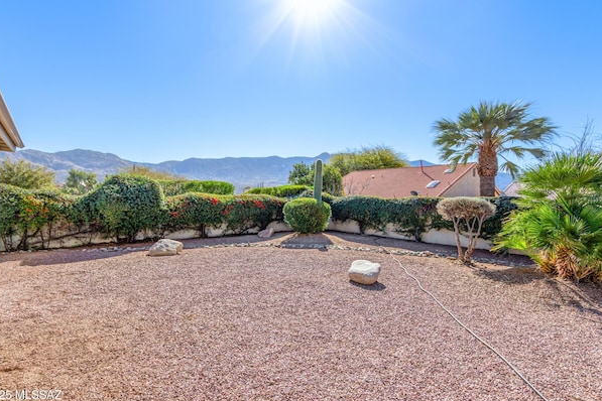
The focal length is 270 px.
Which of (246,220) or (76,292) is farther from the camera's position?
(246,220)

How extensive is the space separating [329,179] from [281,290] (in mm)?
16281

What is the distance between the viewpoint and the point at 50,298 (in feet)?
13.1

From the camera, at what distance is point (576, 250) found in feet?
15.4

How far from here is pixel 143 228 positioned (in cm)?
868

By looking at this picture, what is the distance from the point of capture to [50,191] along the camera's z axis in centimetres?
751

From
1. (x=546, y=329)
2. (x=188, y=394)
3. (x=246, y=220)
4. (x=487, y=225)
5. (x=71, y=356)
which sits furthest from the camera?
(x=246, y=220)

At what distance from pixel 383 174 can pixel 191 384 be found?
20.9 m

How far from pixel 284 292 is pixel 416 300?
2102 mm

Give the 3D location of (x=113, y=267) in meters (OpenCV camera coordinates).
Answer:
(-3.95, 1.41, 5.69)

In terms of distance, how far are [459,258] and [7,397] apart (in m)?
8.31

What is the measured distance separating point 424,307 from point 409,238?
701cm

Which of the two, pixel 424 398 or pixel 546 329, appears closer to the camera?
pixel 424 398

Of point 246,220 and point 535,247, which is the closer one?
point 535,247

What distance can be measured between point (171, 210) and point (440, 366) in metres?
8.68

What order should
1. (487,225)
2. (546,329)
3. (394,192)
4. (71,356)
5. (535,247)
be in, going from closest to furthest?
(71,356)
(546,329)
(535,247)
(487,225)
(394,192)

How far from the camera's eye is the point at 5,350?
2.61m

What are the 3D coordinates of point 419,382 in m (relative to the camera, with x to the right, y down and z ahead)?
(1.01, 1.55, 2.34)

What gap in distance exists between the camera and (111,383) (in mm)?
2176

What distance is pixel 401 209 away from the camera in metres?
10.6

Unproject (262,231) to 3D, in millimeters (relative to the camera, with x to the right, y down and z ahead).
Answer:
(-1546, 1239, 10923)

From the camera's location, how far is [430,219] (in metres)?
10.2

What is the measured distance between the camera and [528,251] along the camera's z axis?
597 centimetres
